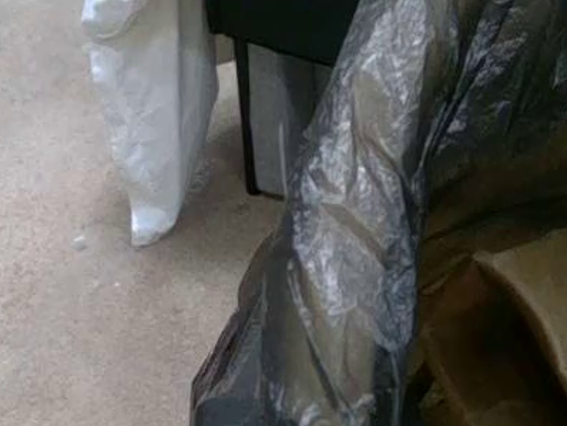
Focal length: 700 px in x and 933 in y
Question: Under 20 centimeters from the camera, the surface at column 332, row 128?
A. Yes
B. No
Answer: A.

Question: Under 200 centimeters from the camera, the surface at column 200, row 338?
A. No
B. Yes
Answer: B.

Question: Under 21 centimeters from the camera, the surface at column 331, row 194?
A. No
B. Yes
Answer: B.

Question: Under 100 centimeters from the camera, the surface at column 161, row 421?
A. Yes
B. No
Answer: A.

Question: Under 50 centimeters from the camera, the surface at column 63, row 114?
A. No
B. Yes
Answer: A.

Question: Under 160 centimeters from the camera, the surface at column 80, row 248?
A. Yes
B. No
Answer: A.

